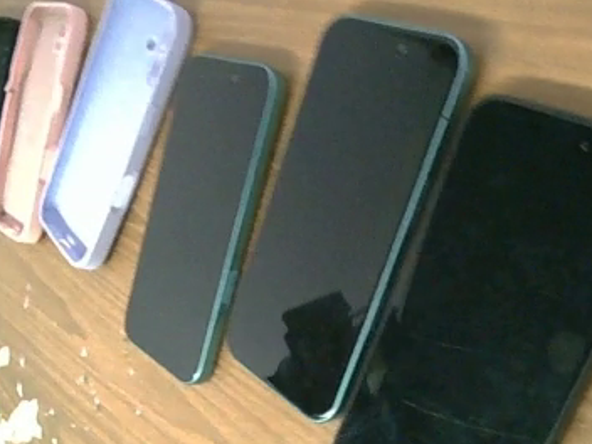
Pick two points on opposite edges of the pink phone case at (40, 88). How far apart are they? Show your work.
Physical size ≈ 15.4 cm
Endpoints: (6, 235), (60, 2)
Apparent size = √((60 − 6)² + (235 − 2)²) = 239 px
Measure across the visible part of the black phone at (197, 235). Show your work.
Physical size ≈ 14.4 cm
Endpoints: (168, 369), (237, 60)
Apparent size = √((237 − 168)² + (369 − 60)²) = 317 px
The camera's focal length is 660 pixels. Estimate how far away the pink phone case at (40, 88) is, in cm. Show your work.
Distance from the camera = focal length × physical size ÷ apparent size = 660 × 15.4 ÷ 239 = 42.5 cm
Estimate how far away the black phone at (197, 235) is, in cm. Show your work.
Distance from the camera = focal length × physical size ÷ apparent size = 660 × 14.4 ÷ 317 = 30.0 cm
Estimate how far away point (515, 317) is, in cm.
19.8
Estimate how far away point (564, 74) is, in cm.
20.1
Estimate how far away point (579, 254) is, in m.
0.19
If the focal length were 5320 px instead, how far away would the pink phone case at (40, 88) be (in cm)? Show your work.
Distance from the camera = focal length × physical size ÷ apparent size = 5320 × 15.4 ÷ 239 = 342.8 cm
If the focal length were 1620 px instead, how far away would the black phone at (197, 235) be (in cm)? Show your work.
Distance from the camera = focal length × physical size ÷ apparent size = 1620 × 14.4 ÷ 317 = 73.6 cm
